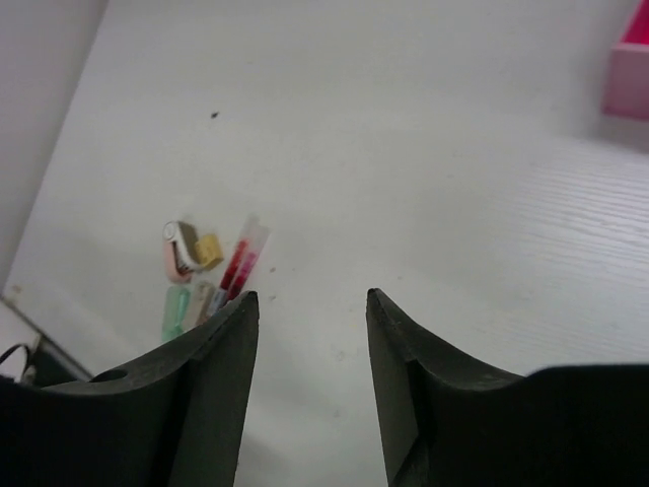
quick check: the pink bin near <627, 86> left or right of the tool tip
Right.
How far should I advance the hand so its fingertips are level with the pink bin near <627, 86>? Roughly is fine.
14 centimetres.
